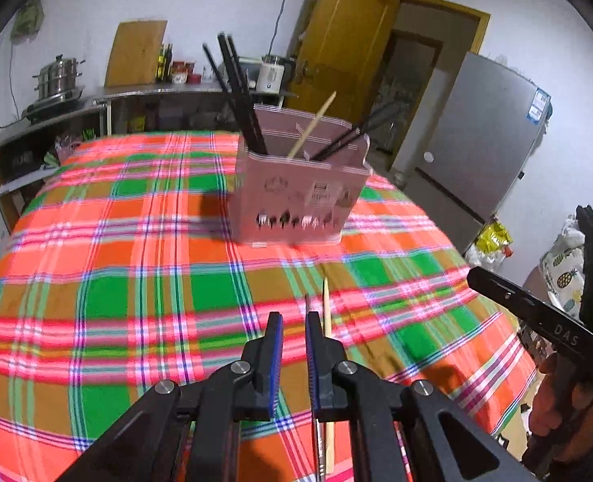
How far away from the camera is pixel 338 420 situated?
6.3 cm

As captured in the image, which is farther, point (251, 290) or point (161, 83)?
point (161, 83)

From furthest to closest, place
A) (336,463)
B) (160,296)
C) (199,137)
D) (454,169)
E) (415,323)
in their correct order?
1. (454,169)
2. (199,137)
3. (415,323)
4. (160,296)
5. (336,463)

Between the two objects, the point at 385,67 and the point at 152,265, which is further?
the point at 385,67

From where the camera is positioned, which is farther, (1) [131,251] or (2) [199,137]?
(2) [199,137]

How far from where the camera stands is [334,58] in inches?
55.93

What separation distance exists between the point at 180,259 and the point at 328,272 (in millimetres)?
165

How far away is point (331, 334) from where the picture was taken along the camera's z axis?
0.733ft

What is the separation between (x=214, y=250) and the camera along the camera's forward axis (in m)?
0.262

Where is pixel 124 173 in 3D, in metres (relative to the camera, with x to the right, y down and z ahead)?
(-0.274, -0.113, 0.318)

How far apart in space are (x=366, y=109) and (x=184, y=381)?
11.801 ft

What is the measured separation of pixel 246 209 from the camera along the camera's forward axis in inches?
10.22

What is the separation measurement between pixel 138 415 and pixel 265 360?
0.050 meters

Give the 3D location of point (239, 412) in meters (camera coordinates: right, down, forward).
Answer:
(-0.018, 0.054, 0.063)

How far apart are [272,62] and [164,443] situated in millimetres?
1572

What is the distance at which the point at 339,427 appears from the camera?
15.4 centimetres

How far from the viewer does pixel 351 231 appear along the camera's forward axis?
363mm

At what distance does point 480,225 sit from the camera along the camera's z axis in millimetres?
969

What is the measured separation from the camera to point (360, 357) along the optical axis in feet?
0.690

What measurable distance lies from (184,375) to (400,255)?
32.1cm

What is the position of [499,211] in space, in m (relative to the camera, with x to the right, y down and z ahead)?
(1.216, -0.199, 1.115)

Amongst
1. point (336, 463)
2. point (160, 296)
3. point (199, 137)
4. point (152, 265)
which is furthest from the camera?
point (199, 137)
